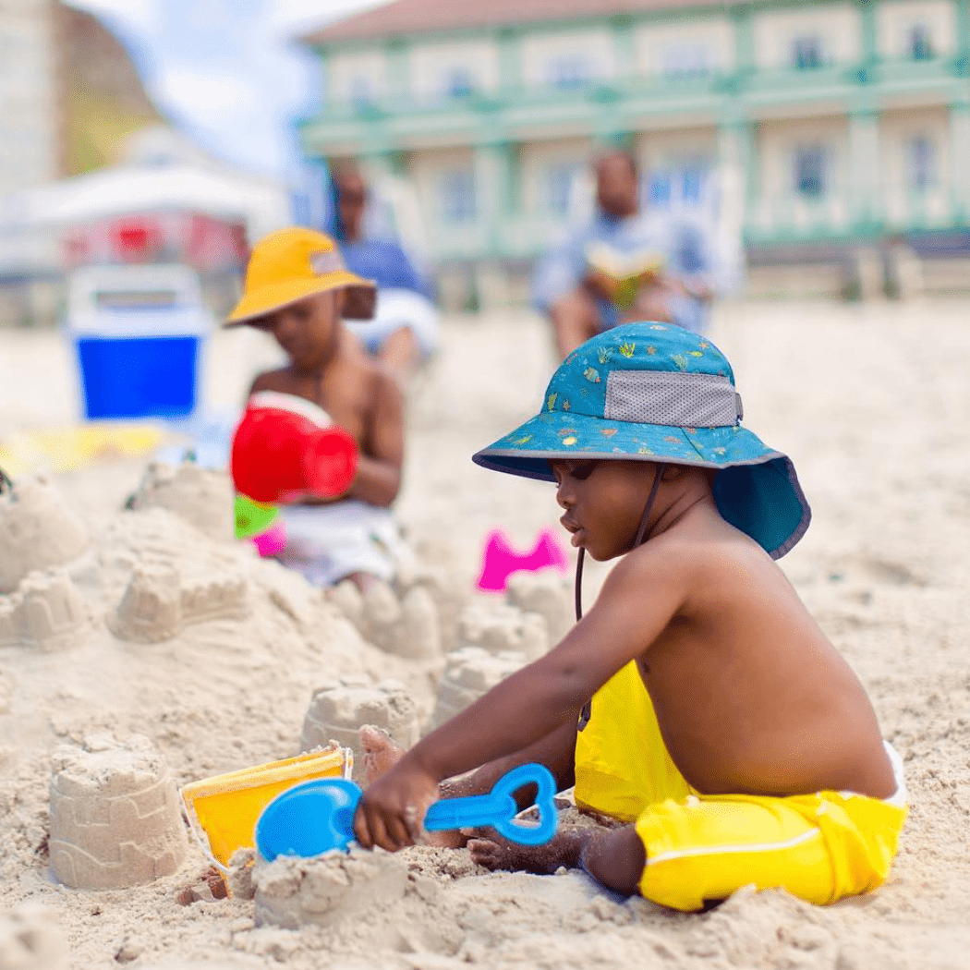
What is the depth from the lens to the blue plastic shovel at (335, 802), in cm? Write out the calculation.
Edge pixels: (257, 821), (554, 802)
Real size parallel to the image plane ≈ 36.2 cm
Size in pixels = √((554 - 257)² + (821 - 802)²) = 298 px
Focal length ≈ 1230 px
Depth = focal length · real size / size in pixels = 1230 · 36.2 / 298 = 149.4 cm
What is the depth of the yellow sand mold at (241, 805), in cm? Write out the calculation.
Edge pixels: (205, 854), (346, 747)
Real size parallel to the image plane ≈ 24.8 cm
Size in pixels = √((346 - 205)² + (854 - 747)²) = 177 px
Depth = focal length · real size / size in pixels = 1230 · 24.8 / 177 = 172.3 cm
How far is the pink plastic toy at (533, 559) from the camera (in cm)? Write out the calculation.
Edge pixels: (481, 560), (567, 560)
Real size parallel to the image plane ≈ 22.5 cm
Size in pixels = 567 - 481 = 86 px
Depth = focal length · real size / size in pixels = 1230 · 22.5 / 86 = 321.8 cm
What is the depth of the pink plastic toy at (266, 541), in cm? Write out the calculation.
Edge pixels: (257, 551), (286, 532)
Real size parallel to the image plane ≈ 8.7 cm
Size in pixels = √((286 - 257)² + (551 - 532)²) = 35 px
Depth = focal length · real size / size in pixels = 1230 · 8.7 / 35 = 305.7 cm
